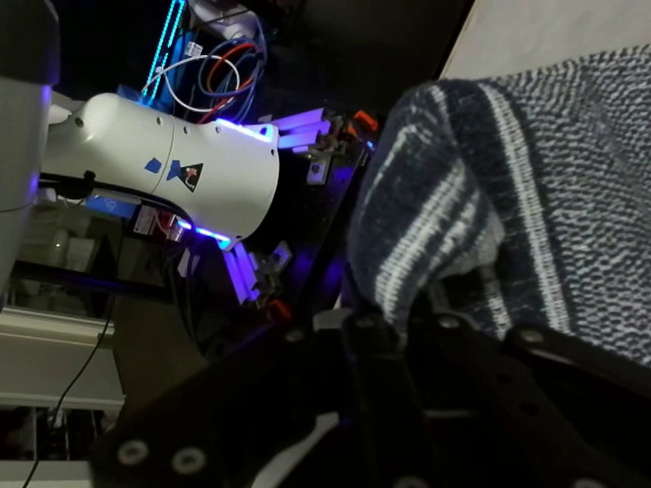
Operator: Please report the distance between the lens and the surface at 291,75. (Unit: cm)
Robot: 72.6
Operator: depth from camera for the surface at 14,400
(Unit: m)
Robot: 4.012
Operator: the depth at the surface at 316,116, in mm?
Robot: 580
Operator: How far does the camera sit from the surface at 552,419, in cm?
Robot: 8.8
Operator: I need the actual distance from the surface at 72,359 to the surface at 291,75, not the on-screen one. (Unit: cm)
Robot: 493.1
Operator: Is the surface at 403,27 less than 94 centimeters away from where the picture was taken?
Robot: yep
